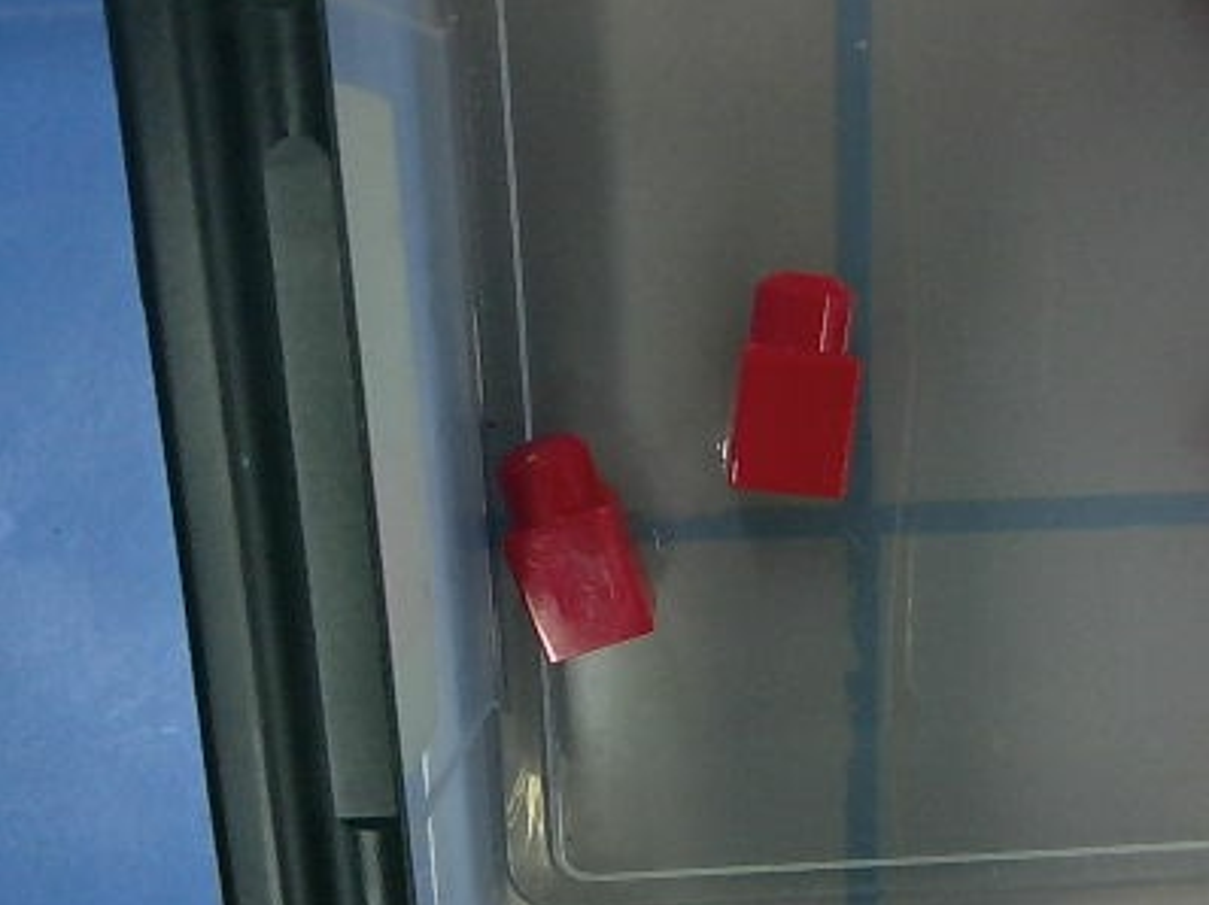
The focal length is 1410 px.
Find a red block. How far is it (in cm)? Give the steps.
Pixel: (794, 417)
Edges: (783, 492), (812, 275)
Span in pixels = sqrt((812 - 783)^2 + (492 - 275)^2) = 219 px
Real span ≈ 5.6 cm
Distance = focal length * real span / span in pixels = 1410 * 5.6 / 219 = 36.1 cm
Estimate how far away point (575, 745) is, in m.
0.418
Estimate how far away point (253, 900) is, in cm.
24.4
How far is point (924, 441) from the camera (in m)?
0.401
